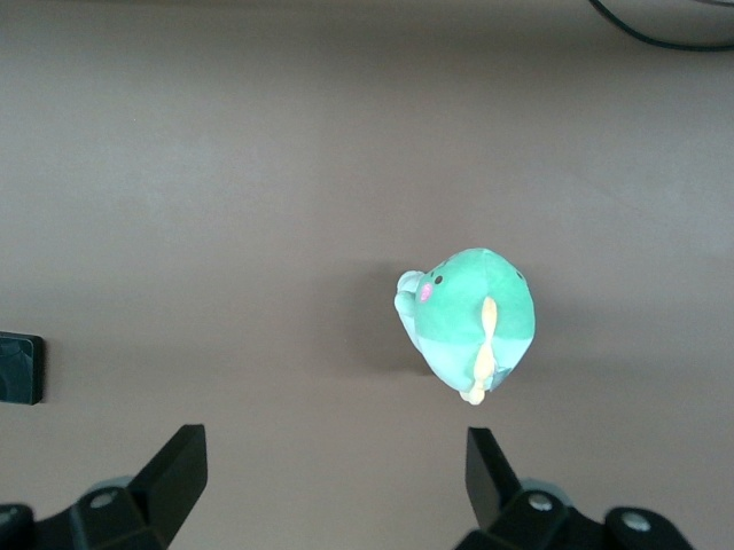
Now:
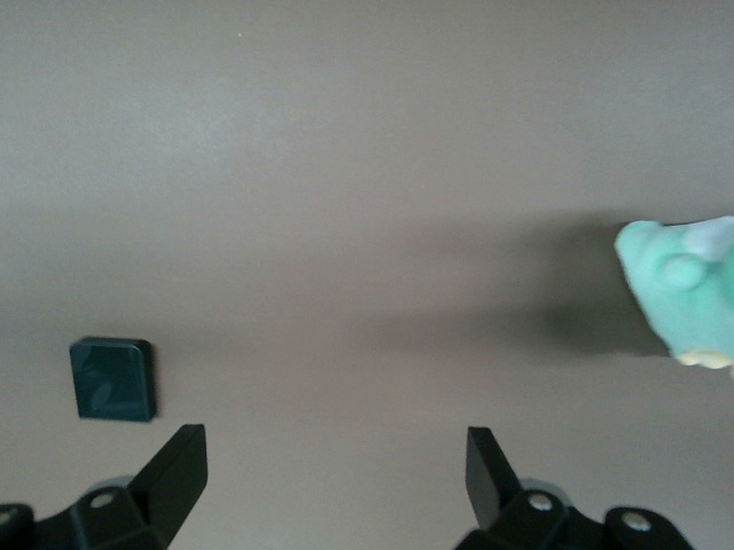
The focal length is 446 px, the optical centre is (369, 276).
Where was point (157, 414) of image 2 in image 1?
[42, 399]
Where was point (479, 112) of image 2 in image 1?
[299, 186]
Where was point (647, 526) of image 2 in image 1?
on the gripper
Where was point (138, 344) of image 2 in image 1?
[32, 338]
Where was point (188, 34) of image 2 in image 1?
[98, 116]
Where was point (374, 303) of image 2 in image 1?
[219, 319]
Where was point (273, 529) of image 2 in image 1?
hidden
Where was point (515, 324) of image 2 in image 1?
[325, 343]
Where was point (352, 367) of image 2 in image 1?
[200, 369]
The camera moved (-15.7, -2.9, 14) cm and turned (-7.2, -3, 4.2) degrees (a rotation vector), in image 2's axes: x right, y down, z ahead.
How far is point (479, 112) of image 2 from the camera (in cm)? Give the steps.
Same point in image 1: (299, 186)
Lens distortion: small
Corrected for the turn = (299, 186) rotated by (7.2, 3, -4.2) degrees = (312, 132)
Disparity in x = 312 - 479 = -167 px
Pixels from centre = 312 - 369 = -57 px
Depth = (focal length * move right - pixels from centre * move ahead) / disparity = (446 * (-15.7) - (-57) * 14) / (-167) = (-7002.2 - (-798)) / (-167) = -6204.2 / (-167) = 37.2 cm
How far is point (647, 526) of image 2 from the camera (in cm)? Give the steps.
Same point in image 1: it moves with the camera, so can't triangulate
Estimated depth ≈ 9.3 cm
